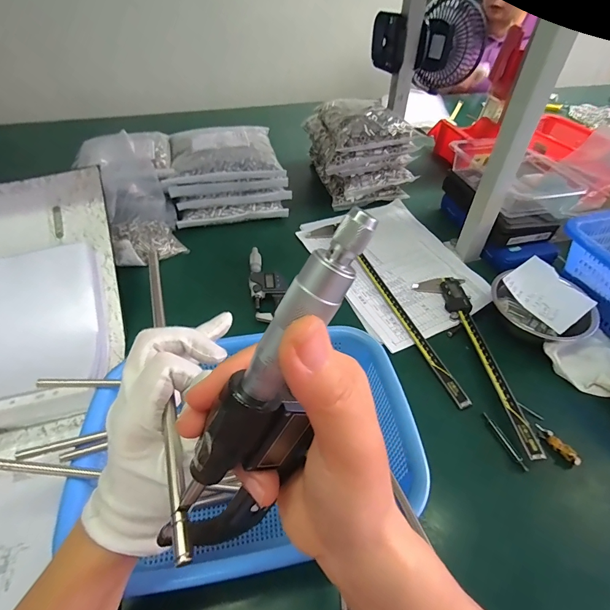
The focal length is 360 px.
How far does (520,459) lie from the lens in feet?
1.15

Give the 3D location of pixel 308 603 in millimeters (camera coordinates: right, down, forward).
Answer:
(4, 245, 290)

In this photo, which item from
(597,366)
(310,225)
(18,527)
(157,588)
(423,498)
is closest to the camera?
(157,588)

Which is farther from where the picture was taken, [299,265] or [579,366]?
[299,265]

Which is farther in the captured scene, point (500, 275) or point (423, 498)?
point (500, 275)

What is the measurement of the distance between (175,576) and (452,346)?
37.9 cm

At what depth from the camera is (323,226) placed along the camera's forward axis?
642 mm

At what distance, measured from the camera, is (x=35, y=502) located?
339 millimetres

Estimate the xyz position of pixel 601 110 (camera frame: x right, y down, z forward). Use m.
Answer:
(0.862, -0.564, 0.987)

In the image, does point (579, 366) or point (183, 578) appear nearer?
point (183, 578)

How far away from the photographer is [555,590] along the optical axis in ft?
0.95

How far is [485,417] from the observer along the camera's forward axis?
38.7cm

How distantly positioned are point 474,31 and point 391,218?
0.35 metres

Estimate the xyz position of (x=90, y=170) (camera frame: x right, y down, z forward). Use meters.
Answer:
(-0.313, -0.198, 0.547)

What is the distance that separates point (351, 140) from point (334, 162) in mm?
45

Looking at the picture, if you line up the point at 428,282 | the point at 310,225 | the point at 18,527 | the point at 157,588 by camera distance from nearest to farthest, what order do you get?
the point at 157,588
the point at 18,527
the point at 428,282
the point at 310,225

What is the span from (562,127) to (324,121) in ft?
2.19

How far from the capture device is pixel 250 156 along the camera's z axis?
60.5 cm

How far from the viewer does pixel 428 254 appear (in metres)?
0.58

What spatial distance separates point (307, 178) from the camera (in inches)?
32.84

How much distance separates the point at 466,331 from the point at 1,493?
0.53m

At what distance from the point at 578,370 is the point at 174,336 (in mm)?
464

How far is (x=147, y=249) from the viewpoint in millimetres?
581
